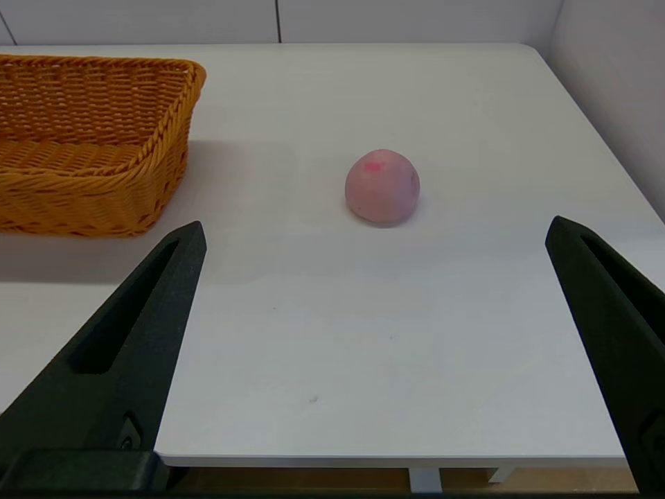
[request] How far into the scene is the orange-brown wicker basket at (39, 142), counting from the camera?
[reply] 47.0cm.
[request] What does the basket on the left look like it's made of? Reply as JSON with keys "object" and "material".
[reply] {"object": "basket", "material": "woven wicker or rattan-style strands"}
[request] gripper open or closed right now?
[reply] Open, fingers wide apart
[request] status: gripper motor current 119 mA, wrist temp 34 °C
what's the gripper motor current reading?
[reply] The gripper motor current is 119 mA.
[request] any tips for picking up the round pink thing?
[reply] Grip gently around its sides; it may roll
